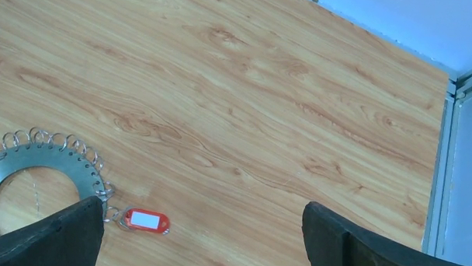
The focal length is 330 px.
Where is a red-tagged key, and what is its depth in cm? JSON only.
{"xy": [142, 219], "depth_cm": 36.4}
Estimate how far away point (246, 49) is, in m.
0.48
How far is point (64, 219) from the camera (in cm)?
11.8
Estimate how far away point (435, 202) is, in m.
0.48
